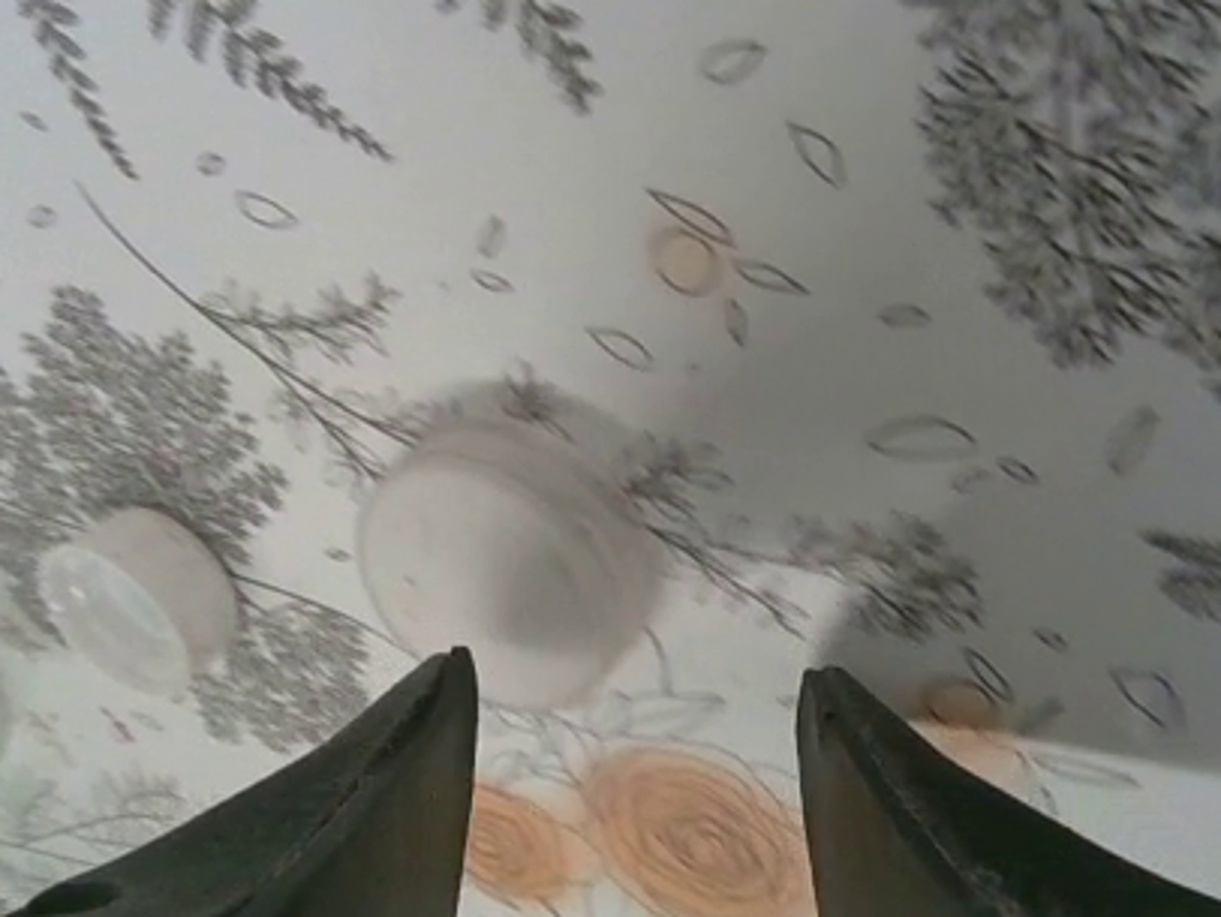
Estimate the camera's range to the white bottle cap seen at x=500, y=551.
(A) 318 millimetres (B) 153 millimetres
(B)
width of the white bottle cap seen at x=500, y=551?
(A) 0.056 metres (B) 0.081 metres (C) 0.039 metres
(C)
